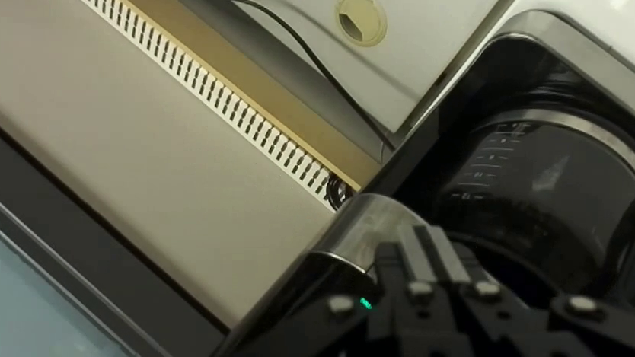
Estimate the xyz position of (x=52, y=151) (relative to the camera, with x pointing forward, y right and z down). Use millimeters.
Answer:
(626, -296, -30)

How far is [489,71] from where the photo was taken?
1.403ft

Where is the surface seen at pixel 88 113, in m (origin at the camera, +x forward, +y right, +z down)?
(0.671, -0.273, -0.077)

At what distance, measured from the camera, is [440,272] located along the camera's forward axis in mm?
141

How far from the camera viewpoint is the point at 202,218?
0.641 m

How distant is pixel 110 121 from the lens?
675 millimetres

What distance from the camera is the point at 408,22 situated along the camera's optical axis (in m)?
0.702

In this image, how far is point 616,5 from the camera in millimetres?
391

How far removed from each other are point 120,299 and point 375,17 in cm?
45.6

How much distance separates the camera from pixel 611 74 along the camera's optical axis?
38.5cm

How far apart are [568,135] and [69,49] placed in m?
0.608

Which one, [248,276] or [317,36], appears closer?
[248,276]

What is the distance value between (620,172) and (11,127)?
0.599 meters

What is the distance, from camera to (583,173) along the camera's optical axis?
34.6cm

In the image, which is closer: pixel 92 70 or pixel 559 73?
pixel 559 73

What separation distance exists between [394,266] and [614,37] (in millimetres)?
336

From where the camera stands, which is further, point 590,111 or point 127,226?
point 127,226
